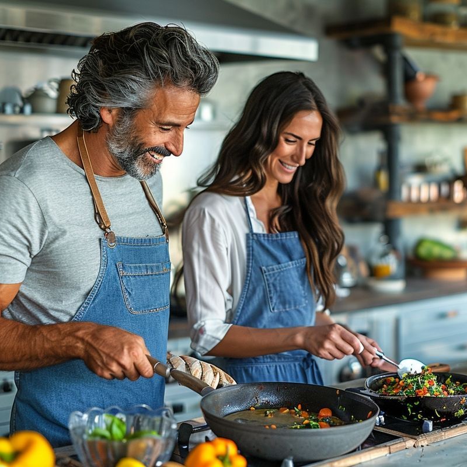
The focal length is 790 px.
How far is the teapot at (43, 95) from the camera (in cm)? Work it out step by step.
Edges: (24, 95), (57, 95)
Physical span: about 16.1 cm
Span in the image = 57 - 24 = 33 px
Depth = focal length * physical span / span in the image = 790 * 16.1 / 33 = 385.4 cm
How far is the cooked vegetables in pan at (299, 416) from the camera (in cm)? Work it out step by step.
Edges: (228, 420), (358, 420)
Physical span: about 31.0 cm
Span in the image = 358 - 228 = 130 px
Depth = focal length * physical span / span in the image = 790 * 31.0 / 130 = 188.4 cm
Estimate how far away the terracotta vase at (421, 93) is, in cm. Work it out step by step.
Edges: (433, 74), (412, 106)
Physical span: about 24.9 cm
Span in the image = sqrt((433 - 412)^2 + (106 - 74)^2) = 38 px
Depth = focal length * physical span / span in the image = 790 * 24.9 / 38 = 517.7 cm
